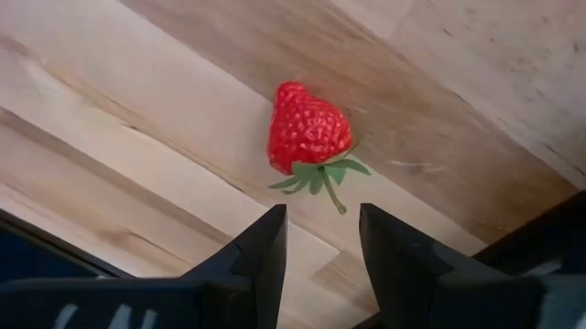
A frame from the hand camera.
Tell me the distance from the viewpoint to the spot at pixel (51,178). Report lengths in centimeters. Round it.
18
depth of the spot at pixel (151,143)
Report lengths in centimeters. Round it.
15
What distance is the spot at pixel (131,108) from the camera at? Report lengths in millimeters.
141
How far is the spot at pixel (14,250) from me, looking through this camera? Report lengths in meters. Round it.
0.21
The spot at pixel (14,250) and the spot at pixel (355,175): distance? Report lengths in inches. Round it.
10
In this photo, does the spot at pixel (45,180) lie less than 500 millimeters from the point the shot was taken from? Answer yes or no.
yes
